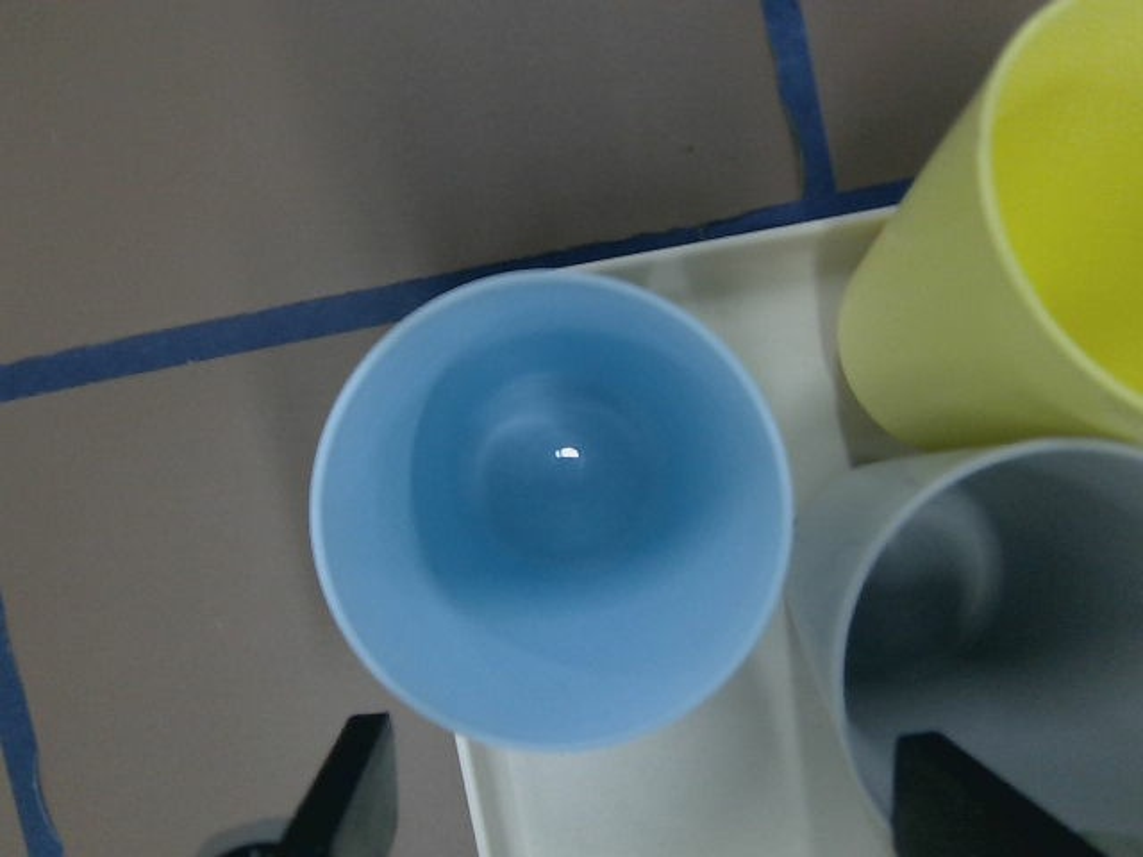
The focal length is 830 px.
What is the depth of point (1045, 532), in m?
0.186
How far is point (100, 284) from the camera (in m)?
0.213
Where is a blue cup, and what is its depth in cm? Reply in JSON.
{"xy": [554, 507], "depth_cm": 20.7}
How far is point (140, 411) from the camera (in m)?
0.214
